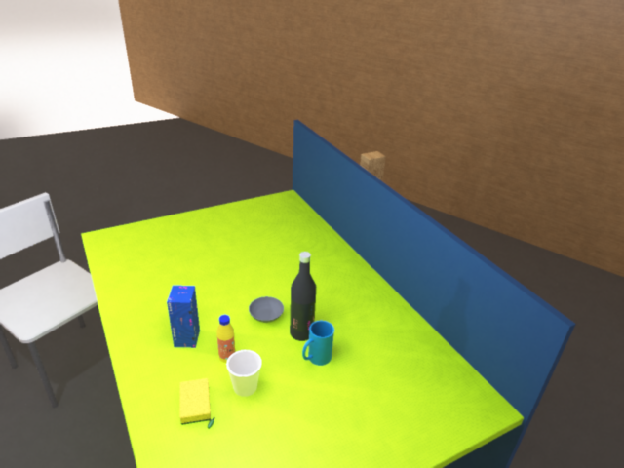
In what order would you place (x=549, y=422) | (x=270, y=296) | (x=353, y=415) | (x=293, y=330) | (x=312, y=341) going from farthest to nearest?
(x=549, y=422) → (x=270, y=296) → (x=293, y=330) → (x=312, y=341) → (x=353, y=415)

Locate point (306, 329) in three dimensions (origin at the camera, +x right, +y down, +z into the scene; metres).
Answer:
(-0.016, 0.288, 1.465)

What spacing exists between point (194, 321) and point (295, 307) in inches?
11.80

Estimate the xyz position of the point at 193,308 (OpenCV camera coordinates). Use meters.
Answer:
(-0.343, 0.216, 1.397)

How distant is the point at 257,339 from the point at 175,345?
0.25m

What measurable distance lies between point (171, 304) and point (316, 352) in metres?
0.43

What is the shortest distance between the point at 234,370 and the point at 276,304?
32.2 cm

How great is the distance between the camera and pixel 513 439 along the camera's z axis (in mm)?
1347

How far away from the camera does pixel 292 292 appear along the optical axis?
4.603ft

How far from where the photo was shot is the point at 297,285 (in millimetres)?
1389

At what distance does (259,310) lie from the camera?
1.59 m

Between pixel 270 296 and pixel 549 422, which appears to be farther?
pixel 549 422

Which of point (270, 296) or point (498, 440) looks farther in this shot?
point (270, 296)

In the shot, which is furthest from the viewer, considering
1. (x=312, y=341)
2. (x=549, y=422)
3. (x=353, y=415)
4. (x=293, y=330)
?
(x=549, y=422)

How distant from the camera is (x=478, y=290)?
1.34m

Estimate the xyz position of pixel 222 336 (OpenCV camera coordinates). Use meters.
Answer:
(-0.249, 0.287, 1.348)

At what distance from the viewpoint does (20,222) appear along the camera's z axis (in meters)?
2.24

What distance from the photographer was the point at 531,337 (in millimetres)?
1205

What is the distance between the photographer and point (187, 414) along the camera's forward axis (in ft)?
4.00

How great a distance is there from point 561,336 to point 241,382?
31.20 inches

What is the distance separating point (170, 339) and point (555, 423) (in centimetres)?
193.0

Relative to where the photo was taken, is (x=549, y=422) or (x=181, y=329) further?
(x=549, y=422)

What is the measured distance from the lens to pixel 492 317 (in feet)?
4.30
